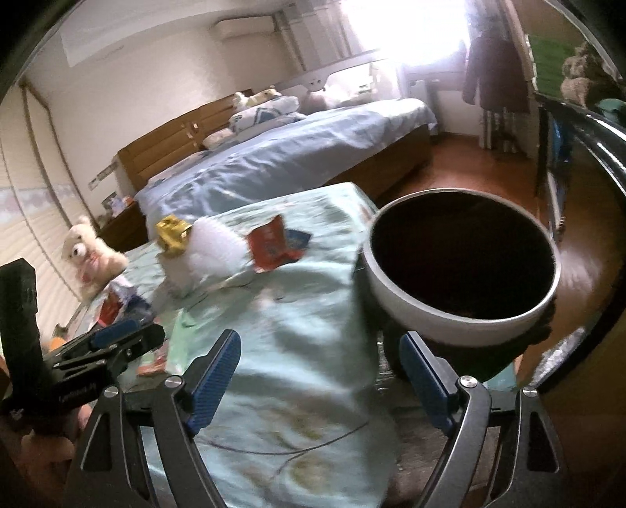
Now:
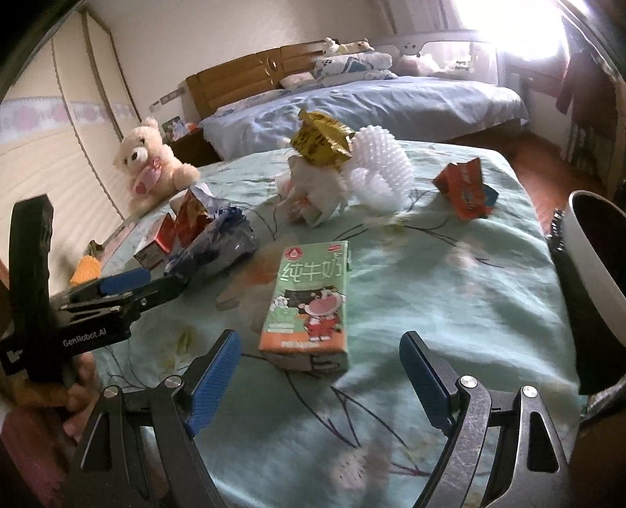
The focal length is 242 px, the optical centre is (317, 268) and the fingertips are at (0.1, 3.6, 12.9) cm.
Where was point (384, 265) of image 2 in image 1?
[214, 318]
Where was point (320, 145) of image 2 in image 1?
[168, 244]
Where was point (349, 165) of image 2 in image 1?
[187, 254]
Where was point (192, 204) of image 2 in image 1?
[113, 294]
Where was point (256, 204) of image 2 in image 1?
[158, 284]
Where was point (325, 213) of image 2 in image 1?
[184, 289]
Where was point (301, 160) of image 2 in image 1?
[162, 256]
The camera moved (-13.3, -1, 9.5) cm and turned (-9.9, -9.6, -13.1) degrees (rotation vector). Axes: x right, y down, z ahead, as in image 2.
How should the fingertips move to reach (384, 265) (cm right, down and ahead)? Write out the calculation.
In image 1: (214, 318)
Lens distortion: too large to triangulate
Depth ≈ 18.4 cm
Right of the camera = (x - centre x) × depth / focal length = (384 - 317) × 18.4 / 242 = 5.1 cm
Down from the camera = (y - centre y) × depth / focal length = (265 - 268) × 18.4 / 242 = -0.2 cm
Offset = (right, down, depth) - fingertips = (5.1, -0.2, 18.4) - (0.1, 3.6, 12.9) = (5.0, -3.8, 5.5) cm
Would closing now pinch that exact spot? no
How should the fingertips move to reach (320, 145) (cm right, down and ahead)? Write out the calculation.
In image 1: (168, 244)
Lens distortion: too large to triangulate
Depth ≈ 19.3 cm
Right of the camera ≈ 0.2 cm
Down from the camera ≈ -10.8 cm
Offset = (right, down, depth) - fingertips = (0.2, -10.8, 19.3) - (0.1, 3.6, 12.9) = (0.1, -14.4, 6.4) cm
Would closing now pinch that exact spot? no
